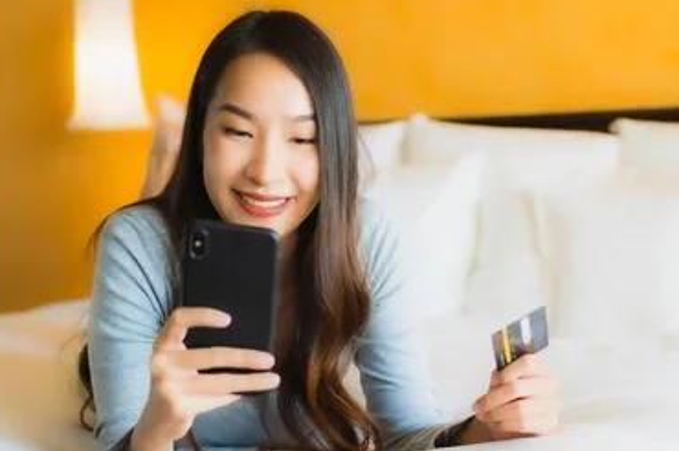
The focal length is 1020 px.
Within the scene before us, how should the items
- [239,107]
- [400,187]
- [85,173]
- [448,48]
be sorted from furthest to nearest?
[85,173], [448,48], [400,187], [239,107]

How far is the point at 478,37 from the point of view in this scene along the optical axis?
2572 millimetres

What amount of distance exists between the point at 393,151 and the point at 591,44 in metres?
0.53

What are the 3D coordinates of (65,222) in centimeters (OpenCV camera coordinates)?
(-92, -1, 346)

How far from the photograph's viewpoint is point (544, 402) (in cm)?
101

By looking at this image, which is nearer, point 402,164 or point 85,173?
point 402,164

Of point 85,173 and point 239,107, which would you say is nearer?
point 239,107

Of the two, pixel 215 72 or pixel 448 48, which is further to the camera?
pixel 448 48

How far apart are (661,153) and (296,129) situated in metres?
1.20

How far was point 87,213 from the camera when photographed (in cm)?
339

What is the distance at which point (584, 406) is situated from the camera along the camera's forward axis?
1235 millimetres

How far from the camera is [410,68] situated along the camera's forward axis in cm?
270

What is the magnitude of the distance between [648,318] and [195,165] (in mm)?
941

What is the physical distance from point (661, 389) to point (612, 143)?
3.22 feet

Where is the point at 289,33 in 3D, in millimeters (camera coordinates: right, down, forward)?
(-54, -208, 1105)

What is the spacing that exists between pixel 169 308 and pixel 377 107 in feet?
5.67

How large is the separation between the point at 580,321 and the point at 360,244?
0.74 meters

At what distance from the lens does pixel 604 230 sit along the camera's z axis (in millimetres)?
1829

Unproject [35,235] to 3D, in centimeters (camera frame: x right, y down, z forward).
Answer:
(-105, 3, 355)

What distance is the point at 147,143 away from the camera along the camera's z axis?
3253 millimetres

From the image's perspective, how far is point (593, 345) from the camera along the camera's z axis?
1688 mm

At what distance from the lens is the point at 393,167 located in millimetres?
2193

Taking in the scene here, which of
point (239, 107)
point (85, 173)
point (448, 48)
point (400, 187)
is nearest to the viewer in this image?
point (239, 107)
